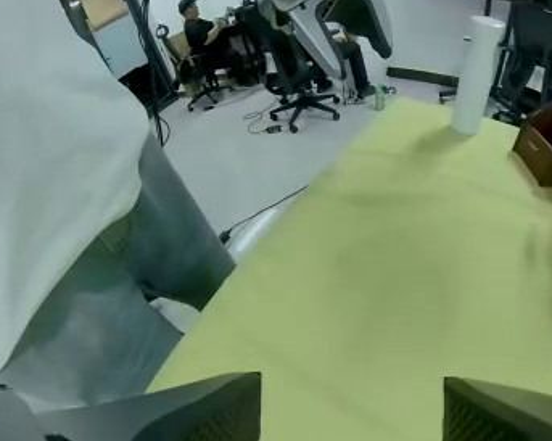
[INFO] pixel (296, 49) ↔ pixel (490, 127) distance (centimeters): 163
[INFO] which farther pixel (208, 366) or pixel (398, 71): pixel (398, 71)
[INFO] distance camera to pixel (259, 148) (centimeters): 201
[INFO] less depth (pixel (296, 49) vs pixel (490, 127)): pixel (490, 127)
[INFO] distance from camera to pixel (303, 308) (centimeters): 24
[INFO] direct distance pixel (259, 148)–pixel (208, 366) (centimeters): 192
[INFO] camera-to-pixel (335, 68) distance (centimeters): 25
